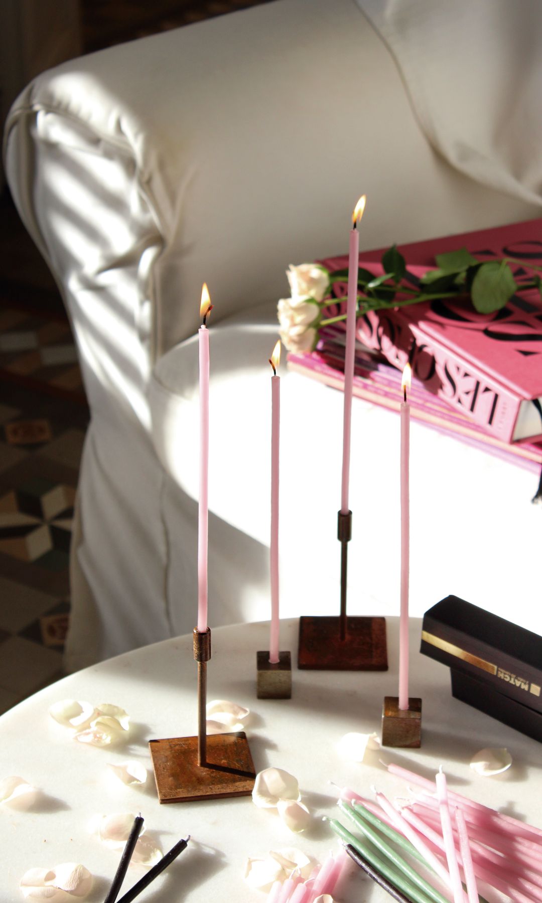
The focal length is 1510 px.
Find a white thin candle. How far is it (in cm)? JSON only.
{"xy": [203, 472], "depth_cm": 74.7}
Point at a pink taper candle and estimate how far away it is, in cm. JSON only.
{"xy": [405, 554], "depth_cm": 78.9}
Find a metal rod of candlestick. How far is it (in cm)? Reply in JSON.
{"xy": [202, 688], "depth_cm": 77.5}
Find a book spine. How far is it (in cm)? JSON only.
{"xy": [441, 371], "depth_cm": 103.3}
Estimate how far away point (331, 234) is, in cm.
133.1
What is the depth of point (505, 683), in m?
0.817
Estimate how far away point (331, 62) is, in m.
1.286
